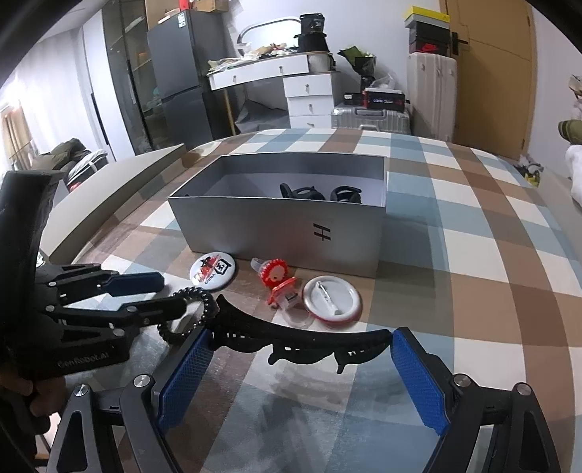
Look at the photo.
- Which is nearer to the camera, would you say: the surface at (370, 94) or the surface at (211, 308)? Use a full sentence.
- When the surface at (370, 94) and the surface at (211, 308) are compared by distance to the camera, the closer is the surface at (211, 308).
- Let me know the depth of the surface at (471, 287). Use a full sentence.
- Judging by eye, the surface at (471, 287) is 15 cm from the camera.
- Looking at this photo, is the surface at (156, 387) or the surface at (420, 69) farther from where the picture was taken? Use a full sentence.
- Of the surface at (156, 387) and the surface at (420, 69), the one farther from the camera is the surface at (420, 69).
- Which is the closer of the two, the surface at (289, 376) or the surface at (247, 107)? Use a full sentence.
- Measured from the camera, the closer of the surface at (289, 376) and the surface at (247, 107) is the surface at (289, 376).
- How far from the surface at (471, 287) is the surface at (289, 376)? Use a full sentence.
- The surface at (471, 287) lies at a distance from the surface at (289, 376) of about 16 cm.
